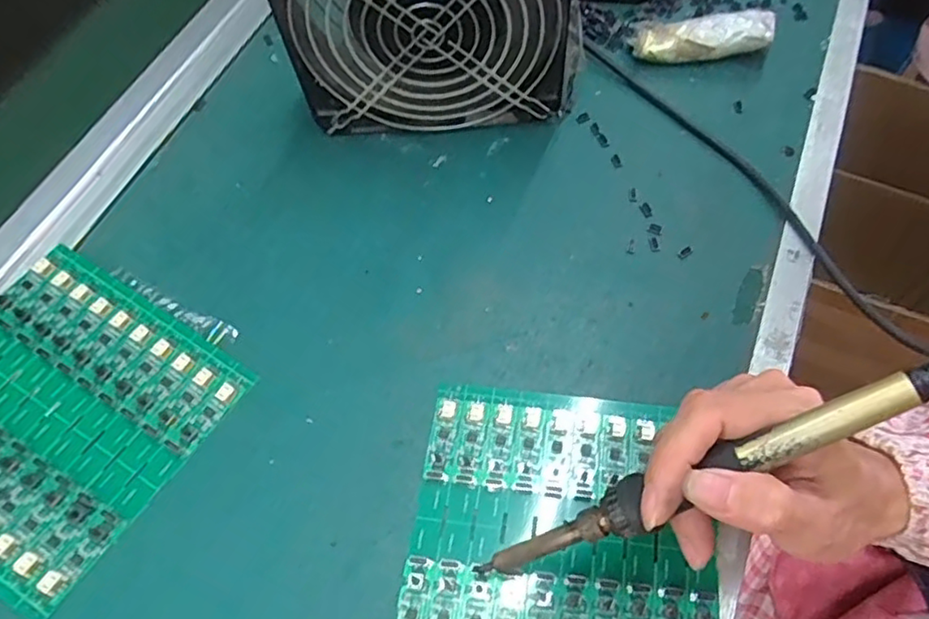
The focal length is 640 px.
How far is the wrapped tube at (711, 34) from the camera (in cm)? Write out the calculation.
Edges: (629, 46), (775, 28)
Physical size ≈ 9.7 cm
Apparent size = √((775 − 629)² + (46 − 28)²) = 147 px
Depth = focal length × physical size ÷ apparent size = 640 × 9.7 ÷ 147 = 42.2 cm
